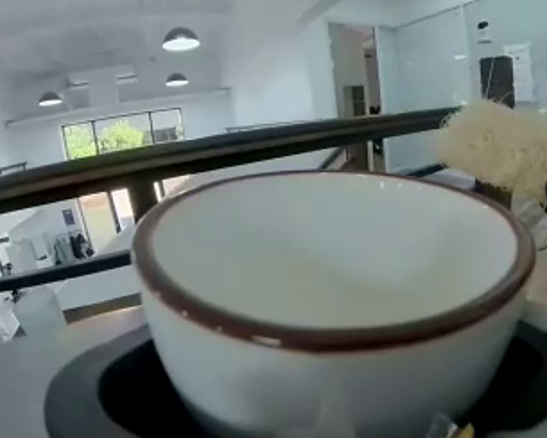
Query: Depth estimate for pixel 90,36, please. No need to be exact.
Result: Around 373 centimetres.
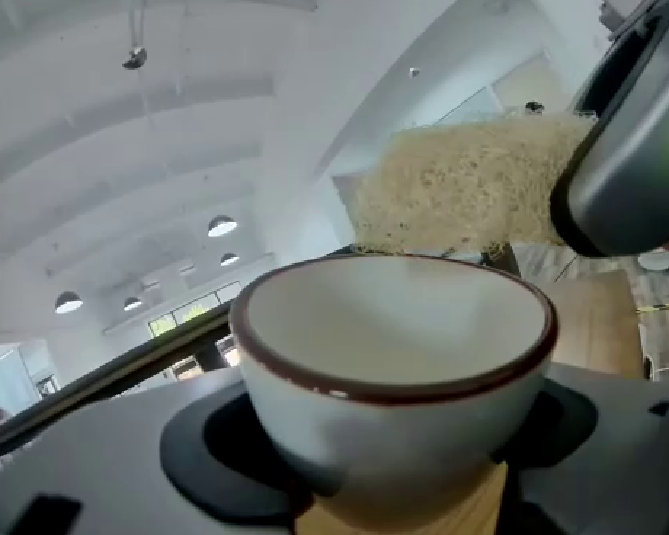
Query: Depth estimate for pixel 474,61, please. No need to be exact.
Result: Around 197 centimetres.
